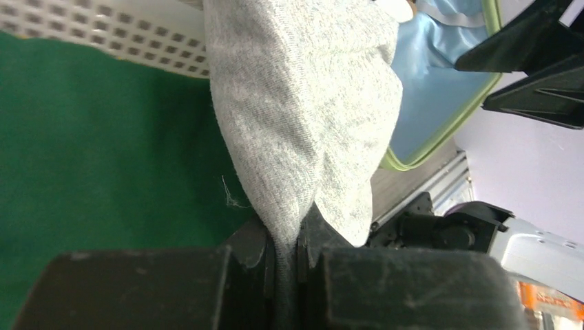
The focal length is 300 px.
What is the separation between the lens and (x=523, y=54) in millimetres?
289

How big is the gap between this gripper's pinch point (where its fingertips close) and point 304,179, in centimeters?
5.3

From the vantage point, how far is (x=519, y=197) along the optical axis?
0.64 meters

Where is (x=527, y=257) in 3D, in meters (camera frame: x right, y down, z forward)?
(0.285, 0.110, 0.356)

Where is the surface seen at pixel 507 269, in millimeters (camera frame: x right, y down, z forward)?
(272, 129, 371)

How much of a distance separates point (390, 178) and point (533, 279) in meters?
0.22

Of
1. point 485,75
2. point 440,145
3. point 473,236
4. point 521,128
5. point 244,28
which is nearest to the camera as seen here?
point 244,28

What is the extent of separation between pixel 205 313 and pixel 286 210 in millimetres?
64

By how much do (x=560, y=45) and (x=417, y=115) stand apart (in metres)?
0.19

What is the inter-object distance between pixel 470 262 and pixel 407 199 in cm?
52.9

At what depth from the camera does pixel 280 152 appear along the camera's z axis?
9.9 centimetres

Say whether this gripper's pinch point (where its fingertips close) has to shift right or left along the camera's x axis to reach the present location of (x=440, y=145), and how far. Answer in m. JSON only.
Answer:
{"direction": "right", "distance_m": 0.177}

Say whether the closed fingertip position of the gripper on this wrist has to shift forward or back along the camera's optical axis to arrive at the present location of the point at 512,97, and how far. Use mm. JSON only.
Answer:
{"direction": "forward", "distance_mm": 92}

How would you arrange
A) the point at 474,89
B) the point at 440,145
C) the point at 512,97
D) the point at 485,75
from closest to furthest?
the point at 512,97
the point at 440,145
the point at 474,89
the point at 485,75

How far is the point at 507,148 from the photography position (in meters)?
0.62

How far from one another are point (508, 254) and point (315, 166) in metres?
0.39

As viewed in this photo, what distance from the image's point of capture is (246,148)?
0.329ft

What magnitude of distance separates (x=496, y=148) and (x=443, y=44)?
0.27 metres

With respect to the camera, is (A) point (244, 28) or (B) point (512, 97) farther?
(B) point (512, 97)

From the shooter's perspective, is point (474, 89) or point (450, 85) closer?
point (474, 89)

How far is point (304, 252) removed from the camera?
7.8 cm

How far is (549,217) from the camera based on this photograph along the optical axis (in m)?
0.61

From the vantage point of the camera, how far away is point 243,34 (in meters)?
0.10

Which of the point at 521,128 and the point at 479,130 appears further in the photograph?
the point at 479,130

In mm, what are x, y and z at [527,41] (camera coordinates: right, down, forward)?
(225, -120, 281)

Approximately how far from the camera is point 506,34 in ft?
0.91

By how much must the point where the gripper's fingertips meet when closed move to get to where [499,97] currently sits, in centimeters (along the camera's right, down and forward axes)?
(17.5, -7.5, 9.5)
